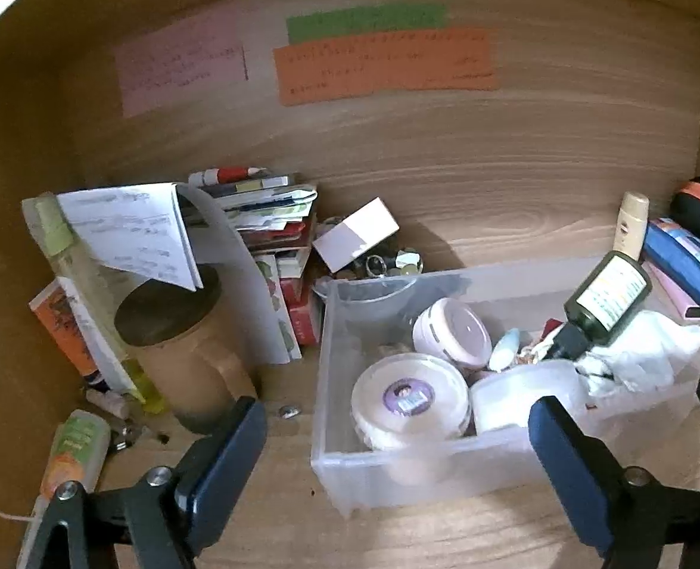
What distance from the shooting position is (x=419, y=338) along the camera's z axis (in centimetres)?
26.4

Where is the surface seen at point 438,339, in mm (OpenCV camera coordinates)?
(61, 39, 248)

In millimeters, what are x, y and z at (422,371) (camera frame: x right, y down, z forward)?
(42, 51, 209)

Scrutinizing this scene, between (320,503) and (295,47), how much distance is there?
0.377 m

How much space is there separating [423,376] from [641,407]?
0.131 meters

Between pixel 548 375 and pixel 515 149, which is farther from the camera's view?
pixel 515 149

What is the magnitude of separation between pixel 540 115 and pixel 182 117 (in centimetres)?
36.9

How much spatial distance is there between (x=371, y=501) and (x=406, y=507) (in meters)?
0.027

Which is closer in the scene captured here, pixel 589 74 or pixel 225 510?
pixel 225 510

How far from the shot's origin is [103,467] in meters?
0.246

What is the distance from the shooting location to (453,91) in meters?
0.311

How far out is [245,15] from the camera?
0.889 feet

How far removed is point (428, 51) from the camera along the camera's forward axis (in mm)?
291

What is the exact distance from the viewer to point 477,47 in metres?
0.285

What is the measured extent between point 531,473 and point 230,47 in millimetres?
430

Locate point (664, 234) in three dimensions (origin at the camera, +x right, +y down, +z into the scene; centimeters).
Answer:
(35.7, -6.4, 30.3)

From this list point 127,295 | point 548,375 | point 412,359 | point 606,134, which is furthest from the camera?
point 606,134

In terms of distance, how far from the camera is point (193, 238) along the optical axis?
0.829 ft

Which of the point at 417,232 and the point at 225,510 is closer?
the point at 225,510

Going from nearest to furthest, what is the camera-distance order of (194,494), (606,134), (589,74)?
(194,494)
(589,74)
(606,134)

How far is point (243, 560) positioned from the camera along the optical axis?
0.178 metres

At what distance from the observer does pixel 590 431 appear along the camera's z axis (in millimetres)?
154

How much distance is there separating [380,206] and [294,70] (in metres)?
0.161
